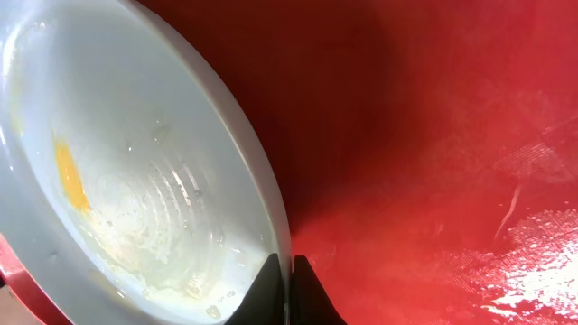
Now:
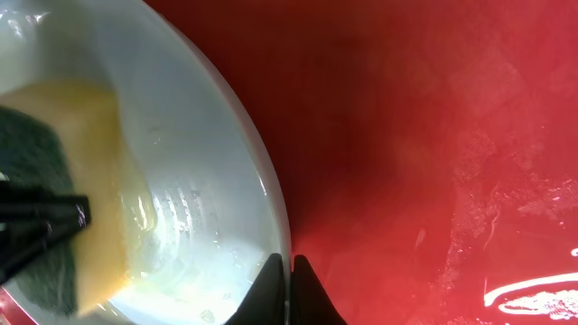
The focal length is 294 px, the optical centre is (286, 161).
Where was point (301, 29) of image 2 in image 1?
[191, 43]
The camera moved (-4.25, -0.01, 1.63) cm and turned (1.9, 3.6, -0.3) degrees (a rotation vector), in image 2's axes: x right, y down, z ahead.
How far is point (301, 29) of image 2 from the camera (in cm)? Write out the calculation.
Match in image 1: (191, 43)
Lens distortion: small
With the camera's turn undone = (191, 43) rotated by (-1.9, -3.6, 0.3) degrees = (172, 51)
Parallax in x = 172 - 301 = -129 px
Pixels from centre = 172 - 286 = -114 px
Depth = (focal length * move right - pixels from centre * move ahead) / parallax = (294 * (-4.25) - (-114) * 1.63) / (-129) = (-1249.5 - (-185.82)) / (-129) = -1063.68 / (-129) = 8.2 cm
